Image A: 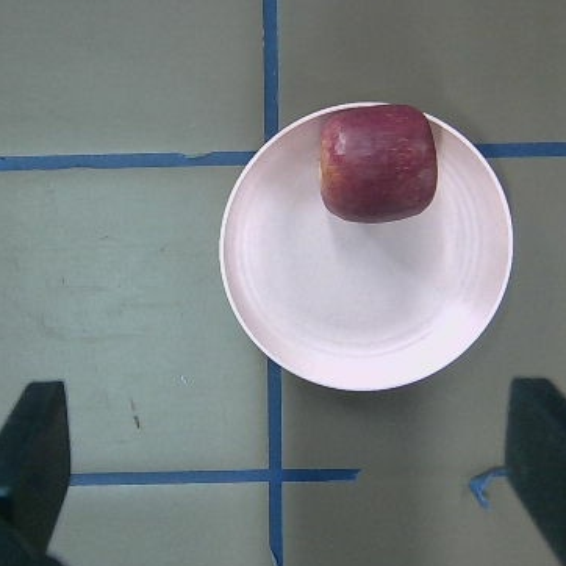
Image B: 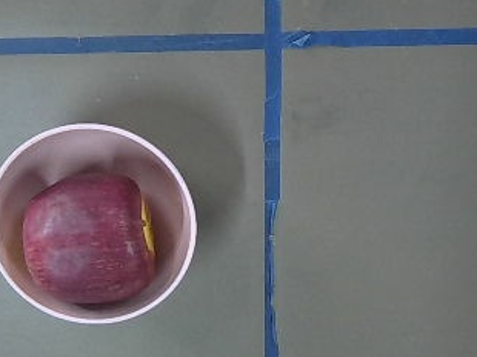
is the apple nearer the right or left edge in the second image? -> left
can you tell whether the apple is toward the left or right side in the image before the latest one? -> right
